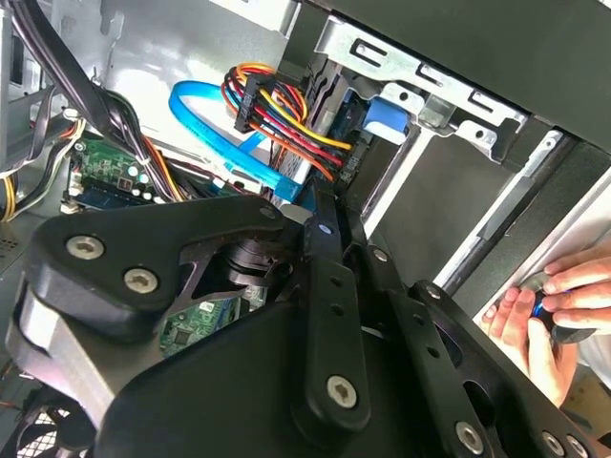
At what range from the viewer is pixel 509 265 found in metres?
0.166

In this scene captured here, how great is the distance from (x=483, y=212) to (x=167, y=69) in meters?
0.241

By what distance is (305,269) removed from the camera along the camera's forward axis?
3.71 inches

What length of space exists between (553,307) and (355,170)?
32.0 cm

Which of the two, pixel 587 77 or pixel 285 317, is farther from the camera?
pixel 587 77

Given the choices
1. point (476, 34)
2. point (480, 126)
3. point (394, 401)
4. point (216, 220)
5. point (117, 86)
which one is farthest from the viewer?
point (117, 86)

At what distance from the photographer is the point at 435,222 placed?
0.226 m

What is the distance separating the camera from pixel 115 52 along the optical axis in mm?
272

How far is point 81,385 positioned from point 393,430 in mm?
55

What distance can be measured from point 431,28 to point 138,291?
0.114m

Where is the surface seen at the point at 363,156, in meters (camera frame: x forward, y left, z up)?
(0.158, -0.025, 0.029)

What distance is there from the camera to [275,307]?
0.276ft

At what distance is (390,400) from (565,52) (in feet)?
0.409

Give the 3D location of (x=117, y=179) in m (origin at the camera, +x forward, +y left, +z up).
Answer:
(0.306, 0.151, 0.039)

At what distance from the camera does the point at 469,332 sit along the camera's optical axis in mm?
105

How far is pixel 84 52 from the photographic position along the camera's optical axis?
218 mm

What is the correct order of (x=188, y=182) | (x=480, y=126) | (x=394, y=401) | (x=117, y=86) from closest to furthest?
1. (x=394, y=401)
2. (x=480, y=126)
3. (x=188, y=182)
4. (x=117, y=86)

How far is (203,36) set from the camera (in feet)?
0.883

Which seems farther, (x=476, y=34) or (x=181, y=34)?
(x=181, y=34)

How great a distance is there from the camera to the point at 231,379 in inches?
2.51

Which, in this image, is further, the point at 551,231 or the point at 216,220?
the point at 551,231

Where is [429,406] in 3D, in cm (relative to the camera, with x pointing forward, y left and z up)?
(6.8, -2.3, -3.3)

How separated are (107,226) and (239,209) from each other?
37mm
